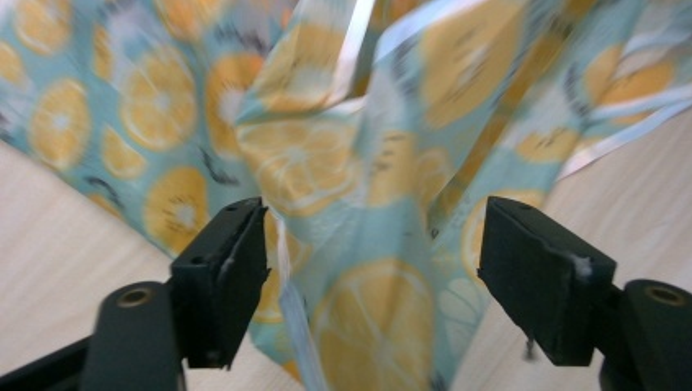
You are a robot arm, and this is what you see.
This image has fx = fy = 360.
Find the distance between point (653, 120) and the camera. 7.6 inches
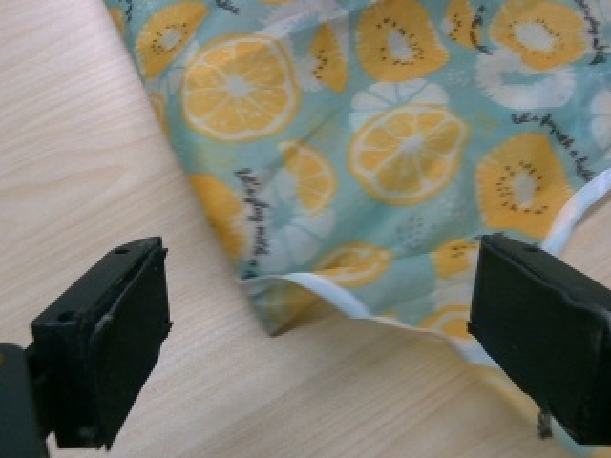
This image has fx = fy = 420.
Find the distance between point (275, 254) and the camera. 6.8 inches
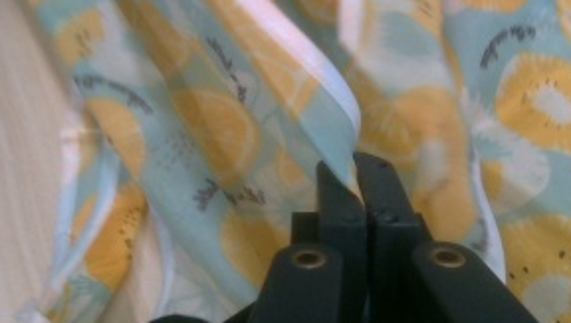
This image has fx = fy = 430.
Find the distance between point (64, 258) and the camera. 6.4 inches
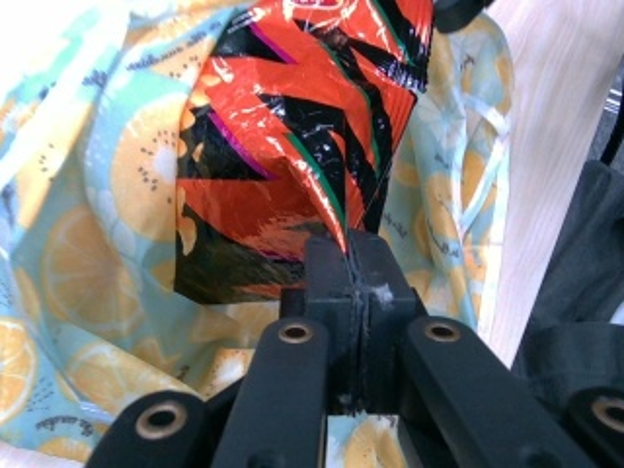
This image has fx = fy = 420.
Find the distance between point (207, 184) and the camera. 5.0 inches
